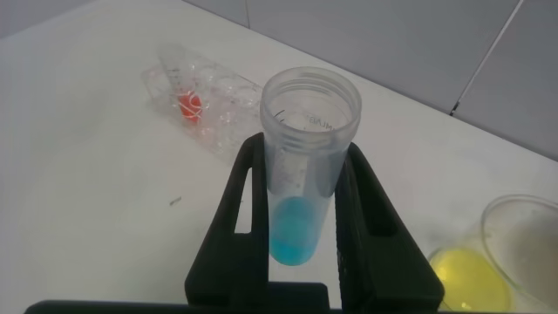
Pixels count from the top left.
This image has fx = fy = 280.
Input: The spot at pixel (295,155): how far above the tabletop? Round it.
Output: About 0.22 m.
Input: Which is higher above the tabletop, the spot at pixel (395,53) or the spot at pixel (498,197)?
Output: The spot at pixel (395,53).
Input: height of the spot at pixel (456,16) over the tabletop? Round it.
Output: About 0.13 m.
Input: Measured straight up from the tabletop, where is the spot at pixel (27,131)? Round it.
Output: About 0.00 m.
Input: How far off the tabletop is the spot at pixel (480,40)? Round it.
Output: About 0.11 m.
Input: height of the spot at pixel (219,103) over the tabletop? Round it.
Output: About 0.05 m.
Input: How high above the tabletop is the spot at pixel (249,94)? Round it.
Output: About 0.06 m.
